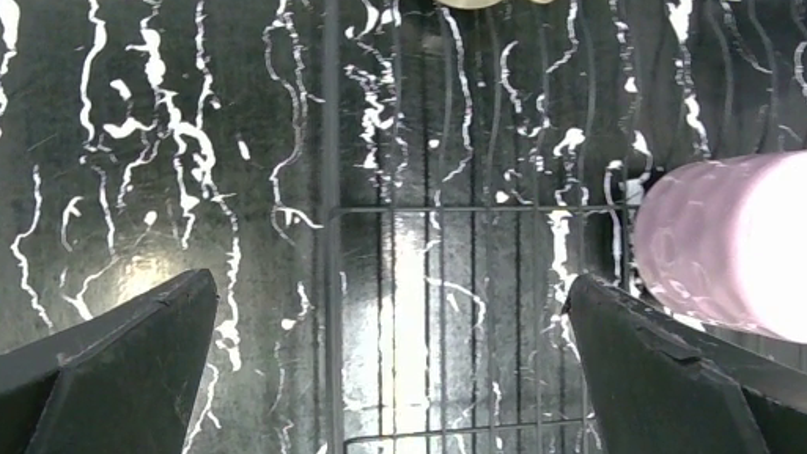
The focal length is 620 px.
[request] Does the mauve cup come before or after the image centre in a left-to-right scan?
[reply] After.
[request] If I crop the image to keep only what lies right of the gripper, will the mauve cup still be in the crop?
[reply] Yes.
